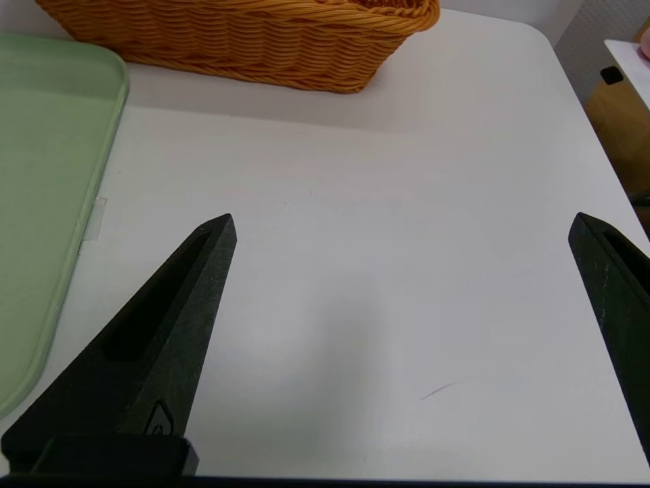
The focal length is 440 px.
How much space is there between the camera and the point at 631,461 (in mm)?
229

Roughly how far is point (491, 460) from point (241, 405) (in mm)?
132

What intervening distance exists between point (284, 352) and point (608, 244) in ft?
0.570

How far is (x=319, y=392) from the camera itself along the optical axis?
230mm

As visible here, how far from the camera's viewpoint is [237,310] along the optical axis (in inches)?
9.82

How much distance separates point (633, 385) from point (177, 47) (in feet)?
1.130

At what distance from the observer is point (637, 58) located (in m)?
1.002

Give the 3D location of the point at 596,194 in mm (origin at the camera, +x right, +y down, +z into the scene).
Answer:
(227, -41, 350)

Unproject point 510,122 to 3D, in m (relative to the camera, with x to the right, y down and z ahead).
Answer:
(0.168, -0.110, 0.387)

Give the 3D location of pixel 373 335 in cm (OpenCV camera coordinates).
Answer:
(2.8, 5.3, 25.2)

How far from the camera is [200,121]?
32.8 centimetres

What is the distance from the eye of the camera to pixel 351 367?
9.44 inches

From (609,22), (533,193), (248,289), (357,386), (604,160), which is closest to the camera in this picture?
(357,386)

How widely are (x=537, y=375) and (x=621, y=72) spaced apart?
3.401 ft

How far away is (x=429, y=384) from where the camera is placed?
0.240 metres

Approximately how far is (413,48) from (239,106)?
0.193m

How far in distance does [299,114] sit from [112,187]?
145 millimetres

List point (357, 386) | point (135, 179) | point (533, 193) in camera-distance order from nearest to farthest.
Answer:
point (357, 386) → point (135, 179) → point (533, 193)

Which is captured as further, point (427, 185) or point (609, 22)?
point (609, 22)

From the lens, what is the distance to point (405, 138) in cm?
35.2

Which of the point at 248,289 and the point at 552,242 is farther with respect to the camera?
the point at 552,242

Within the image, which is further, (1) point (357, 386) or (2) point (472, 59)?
(2) point (472, 59)

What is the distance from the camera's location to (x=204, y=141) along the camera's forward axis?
0.317 meters
